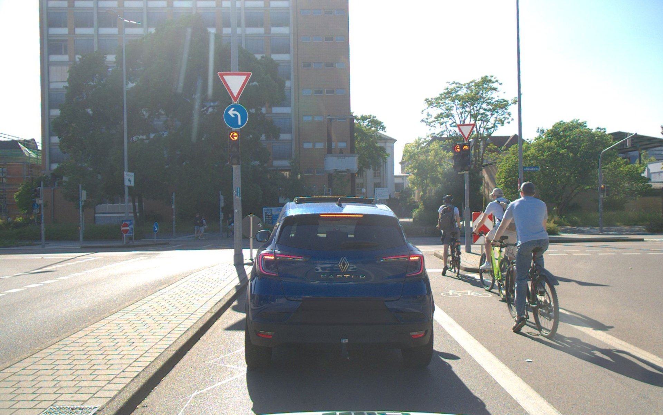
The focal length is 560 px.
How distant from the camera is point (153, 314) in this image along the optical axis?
7.34 meters

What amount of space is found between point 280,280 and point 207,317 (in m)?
2.65

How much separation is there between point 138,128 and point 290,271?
4914 cm

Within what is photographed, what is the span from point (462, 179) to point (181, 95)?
26561mm

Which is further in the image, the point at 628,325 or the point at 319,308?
the point at 628,325

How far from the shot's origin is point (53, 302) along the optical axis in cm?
917

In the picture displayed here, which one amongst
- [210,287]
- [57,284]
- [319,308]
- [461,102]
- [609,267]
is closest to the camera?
[319,308]

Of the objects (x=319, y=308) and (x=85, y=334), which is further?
(x=85, y=334)

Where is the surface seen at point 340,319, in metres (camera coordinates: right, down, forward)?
(0.03, 0.95, 4.81)

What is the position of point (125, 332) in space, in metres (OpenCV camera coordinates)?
(-2.37, 1.37, 6.27)

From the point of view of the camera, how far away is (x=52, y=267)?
54.0ft

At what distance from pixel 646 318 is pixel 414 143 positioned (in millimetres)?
72568

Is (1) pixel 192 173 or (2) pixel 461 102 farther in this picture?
(2) pixel 461 102

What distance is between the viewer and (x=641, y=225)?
1507 inches

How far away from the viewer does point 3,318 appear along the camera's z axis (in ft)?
26.4

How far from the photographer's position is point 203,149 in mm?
53420

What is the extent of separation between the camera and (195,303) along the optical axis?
8117mm

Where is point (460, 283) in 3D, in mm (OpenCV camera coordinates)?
(2469, 1512, 11146)

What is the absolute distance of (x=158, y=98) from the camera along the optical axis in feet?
160

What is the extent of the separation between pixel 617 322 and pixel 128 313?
659 centimetres

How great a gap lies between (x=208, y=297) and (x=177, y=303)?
2.28 ft

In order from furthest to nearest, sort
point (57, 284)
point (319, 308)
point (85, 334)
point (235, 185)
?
point (235, 185)
point (57, 284)
point (85, 334)
point (319, 308)

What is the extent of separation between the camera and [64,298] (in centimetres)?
991
